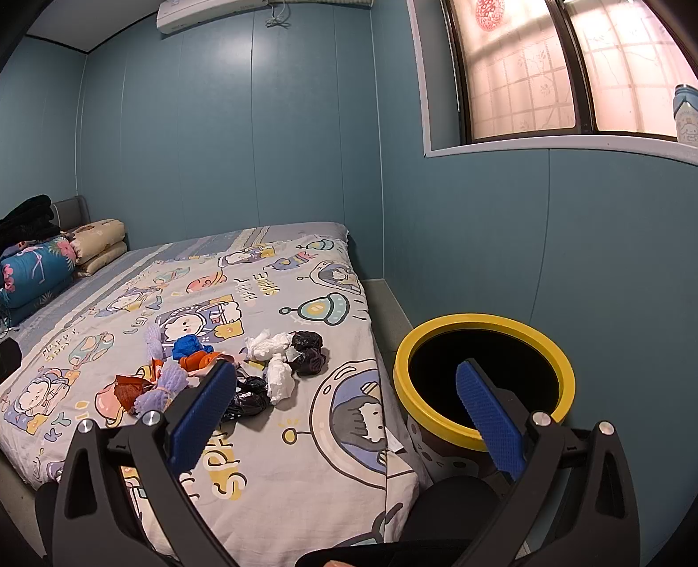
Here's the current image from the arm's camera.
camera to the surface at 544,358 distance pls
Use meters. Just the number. 0.34
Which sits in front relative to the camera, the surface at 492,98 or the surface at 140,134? surface at 492,98
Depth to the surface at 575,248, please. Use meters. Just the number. 0.35
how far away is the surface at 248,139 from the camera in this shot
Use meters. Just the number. 1.58
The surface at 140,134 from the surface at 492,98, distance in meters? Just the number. 2.29
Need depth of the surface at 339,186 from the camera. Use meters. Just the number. 1.77
